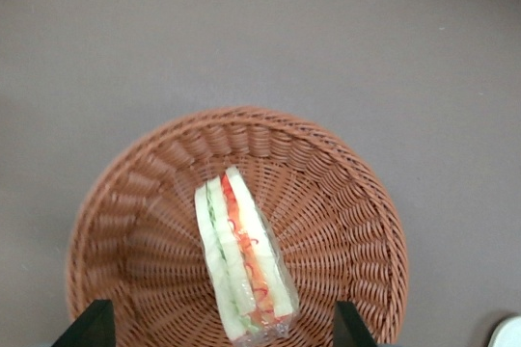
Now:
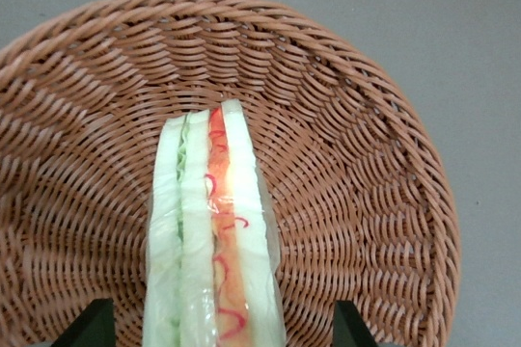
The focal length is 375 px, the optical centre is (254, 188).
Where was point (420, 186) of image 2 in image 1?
[361, 186]
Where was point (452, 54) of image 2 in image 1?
[369, 85]
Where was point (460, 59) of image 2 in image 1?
[375, 86]
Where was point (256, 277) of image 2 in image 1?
[267, 267]
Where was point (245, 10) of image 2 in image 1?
[223, 116]
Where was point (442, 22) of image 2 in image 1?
[355, 67]
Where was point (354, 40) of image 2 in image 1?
[299, 98]
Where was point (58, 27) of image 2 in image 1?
[123, 160]
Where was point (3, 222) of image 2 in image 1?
[116, 279]
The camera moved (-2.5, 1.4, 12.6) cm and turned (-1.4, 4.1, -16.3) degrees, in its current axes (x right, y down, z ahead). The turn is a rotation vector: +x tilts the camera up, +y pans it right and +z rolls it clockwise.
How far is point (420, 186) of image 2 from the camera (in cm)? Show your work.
Same point in image 1: (361, 186)
Lens distortion: small
With the camera's turn undone = (361, 186) rotated by (1.4, -4.1, 16.3) degrees = (330, 203)
Disparity in x = 330 - 420 = -90 px
Pixels from centre = 330 - 254 = 76 px
Depth = (focal length * move right - pixels from centre * move ahead) / disparity = (375 * (-2.5) - 76 * 12.6) / (-90) = (-937.5 - 957.6) / (-90) = -1895.1 / (-90) = 21.1 cm
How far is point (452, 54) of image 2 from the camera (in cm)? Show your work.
Same point in image 1: (369, 85)
Lens distortion: small
With the camera's turn undone = (369, 85) rotated by (1.4, -4.1, 16.3) degrees = (366, 110)
Disparity in x = 366 - 452 = -86 px
Pixels from centre = 366 - 254 = 112 px
Depth = (focal length * move right - pixels from centre * move ahead) / disparity = (375 * (-2.5) - 112 * 12.6) / (-86) = (-937.5 - 1411.2) / (-86) = -2348.7 / (-86) = 27.3 cm
